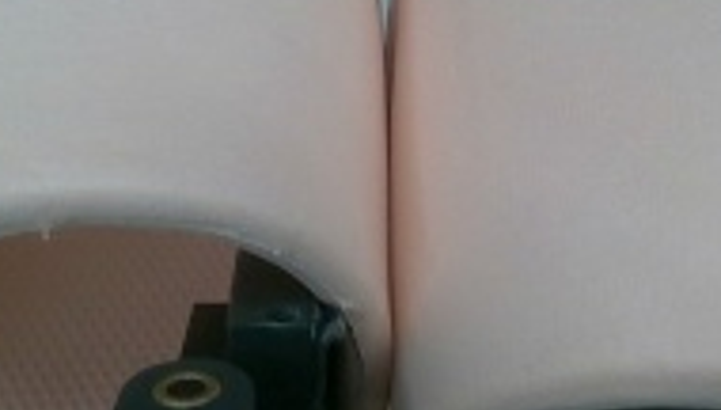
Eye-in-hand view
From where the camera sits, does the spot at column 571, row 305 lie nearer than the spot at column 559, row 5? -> Yes
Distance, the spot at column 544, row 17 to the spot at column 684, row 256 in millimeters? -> 33
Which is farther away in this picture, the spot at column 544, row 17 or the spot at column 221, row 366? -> spot at column 544, row 17
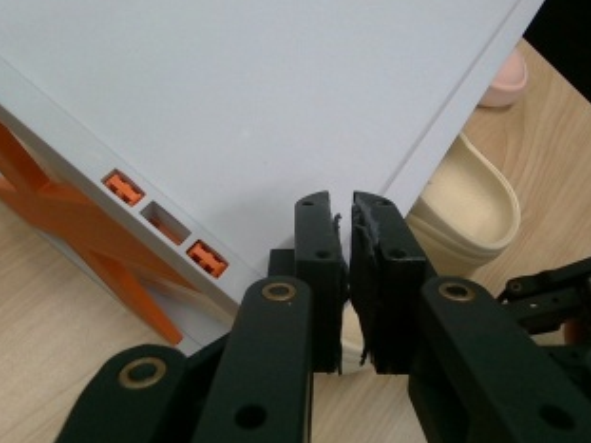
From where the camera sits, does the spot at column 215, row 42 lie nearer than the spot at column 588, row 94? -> Yes
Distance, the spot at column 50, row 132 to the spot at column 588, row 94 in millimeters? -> 652
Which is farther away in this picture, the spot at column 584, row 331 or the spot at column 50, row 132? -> spot at column 584, row 331
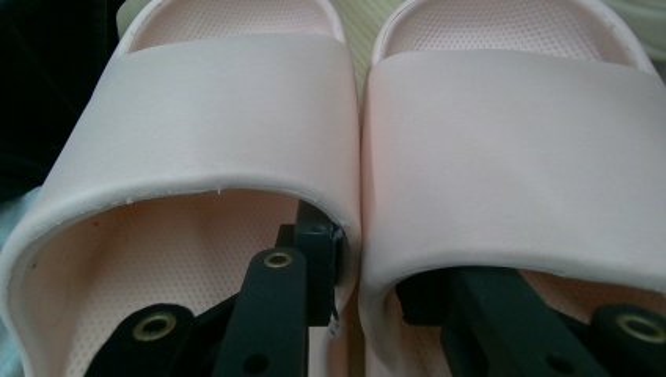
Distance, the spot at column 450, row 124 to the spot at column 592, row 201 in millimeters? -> 35
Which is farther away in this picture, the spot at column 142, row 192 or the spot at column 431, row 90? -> spot at column 431, row 90
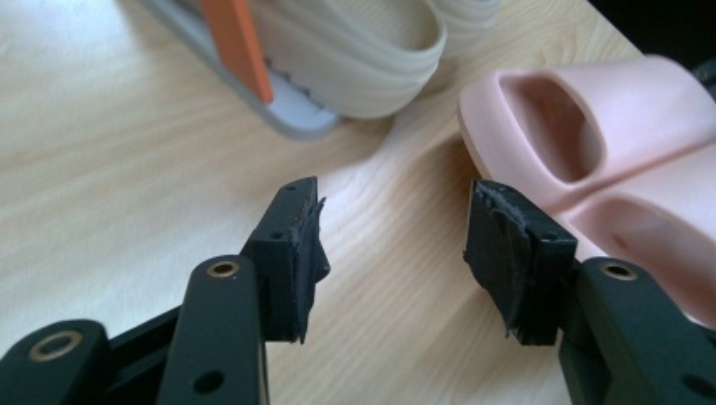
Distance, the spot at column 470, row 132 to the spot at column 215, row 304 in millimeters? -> 185
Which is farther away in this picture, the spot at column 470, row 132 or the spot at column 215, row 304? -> spot at column 470, row 132
